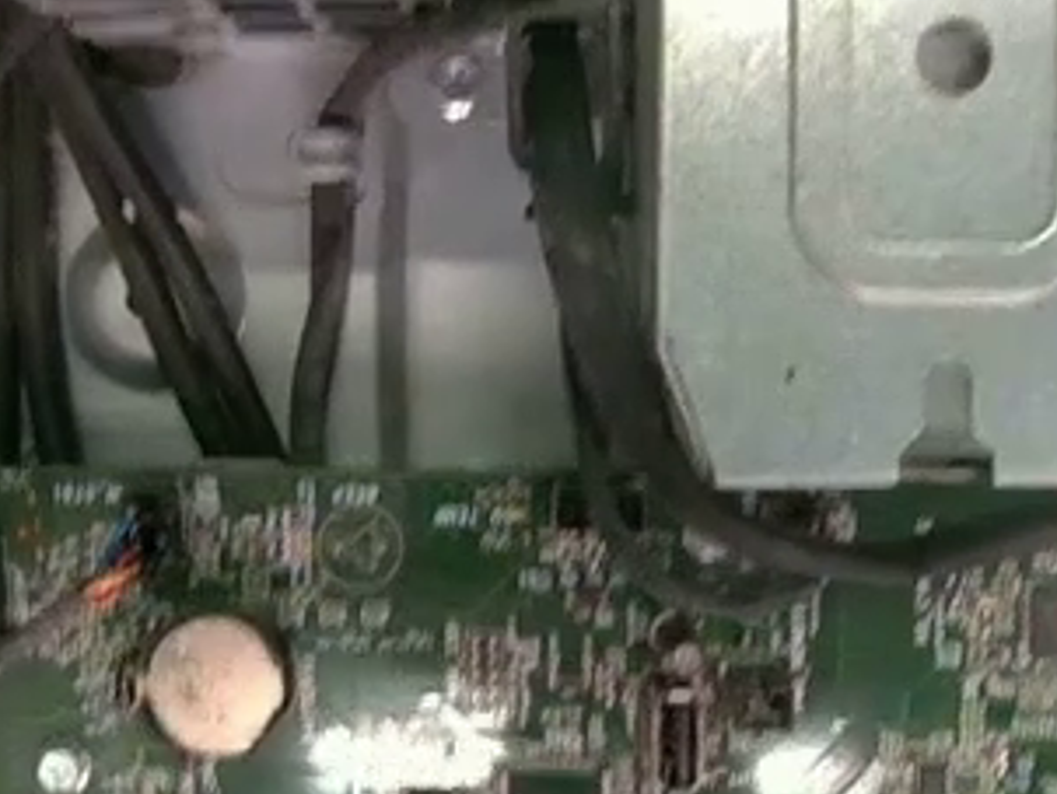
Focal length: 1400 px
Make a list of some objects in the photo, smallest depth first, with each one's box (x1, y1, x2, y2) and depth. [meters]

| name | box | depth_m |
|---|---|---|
| silver coin cell battery | [140, 616, 287, 759] | 0.196 |
| black cable | [35, 42, 287, 458] | 0.209 |
| black cable | [7, 80, 84, 465] | 0.213 |

